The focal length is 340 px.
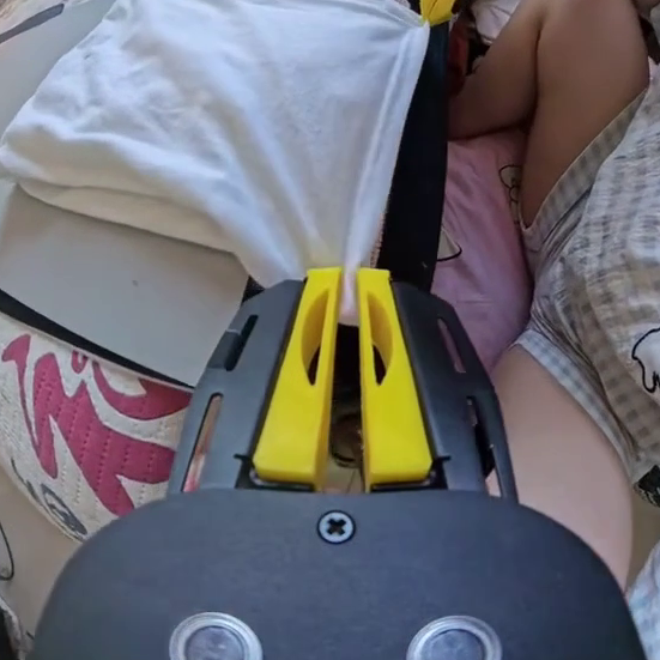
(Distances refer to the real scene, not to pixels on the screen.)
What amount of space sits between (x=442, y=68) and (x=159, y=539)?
1.137 feet

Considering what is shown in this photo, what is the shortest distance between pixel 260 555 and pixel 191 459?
30 millimetres

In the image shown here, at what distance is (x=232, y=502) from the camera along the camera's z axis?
0.185ft

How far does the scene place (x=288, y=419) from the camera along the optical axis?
0.077 metres

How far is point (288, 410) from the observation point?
78mm

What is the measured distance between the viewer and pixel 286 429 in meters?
0.075

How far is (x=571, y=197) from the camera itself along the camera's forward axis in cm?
33.5

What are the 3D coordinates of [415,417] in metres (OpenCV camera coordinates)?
(0.019, 0.021, 0.076)

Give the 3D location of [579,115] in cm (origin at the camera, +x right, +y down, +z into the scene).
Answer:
(29.9, -24.0, 27.3)

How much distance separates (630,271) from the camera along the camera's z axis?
20.5 cm

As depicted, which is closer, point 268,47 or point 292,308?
point 292,308

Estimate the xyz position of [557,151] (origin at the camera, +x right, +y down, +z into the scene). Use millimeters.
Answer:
(299, -220, 331)

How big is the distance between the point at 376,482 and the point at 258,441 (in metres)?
0.027

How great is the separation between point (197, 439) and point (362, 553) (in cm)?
4.5

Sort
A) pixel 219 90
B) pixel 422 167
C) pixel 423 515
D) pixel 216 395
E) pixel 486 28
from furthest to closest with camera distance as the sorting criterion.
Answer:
pixel 486 28, pixel 422 167, pixel 219 90, pixel 216 395, pixel 423 515

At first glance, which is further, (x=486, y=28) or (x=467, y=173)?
(x=486, y=28)

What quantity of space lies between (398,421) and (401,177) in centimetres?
19.5

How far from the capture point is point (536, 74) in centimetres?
31.4

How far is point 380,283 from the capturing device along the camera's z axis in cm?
11.2

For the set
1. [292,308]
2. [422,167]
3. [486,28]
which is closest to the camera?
[292,308]

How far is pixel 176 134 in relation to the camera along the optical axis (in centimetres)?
18.1

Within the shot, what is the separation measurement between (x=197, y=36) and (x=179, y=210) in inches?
6.03
